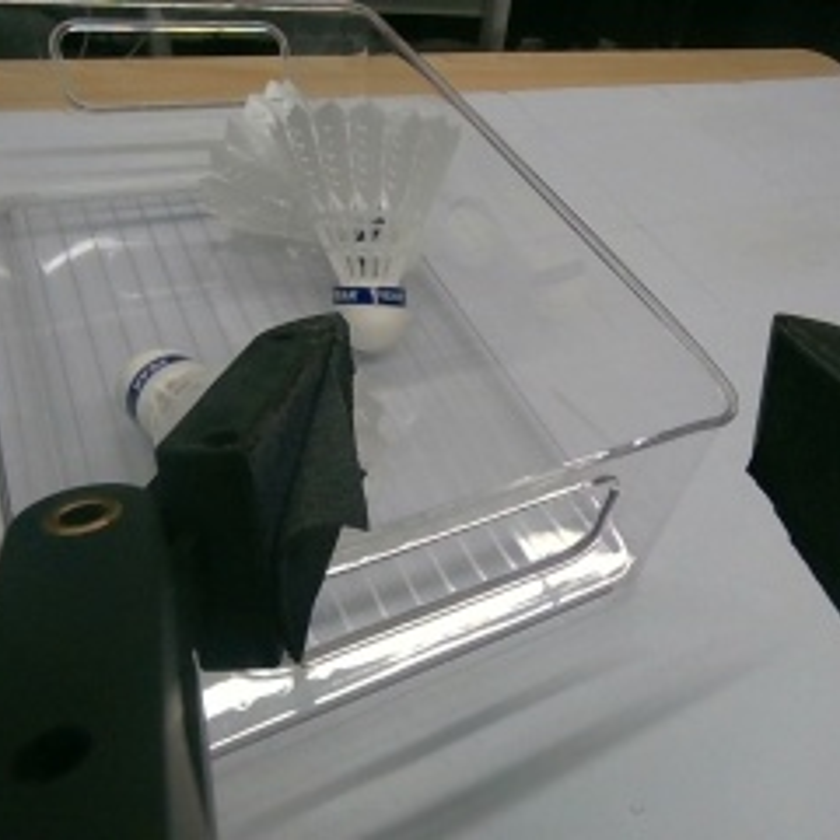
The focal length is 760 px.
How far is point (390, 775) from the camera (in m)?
0.19
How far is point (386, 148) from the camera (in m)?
0.26
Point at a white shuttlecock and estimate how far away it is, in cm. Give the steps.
Position in the image: (250, 187)
Endpoints: (244, 110), (258, 232)
Apparent size = √((258 − 244)² + (232 − 110)²) = 123 px
True size ≈ 4.3 cm
Distance = focal length × true size ÷ apparent size = 760 × 4.3 ÷ 123 = 26.6 cm
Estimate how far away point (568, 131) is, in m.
0.45
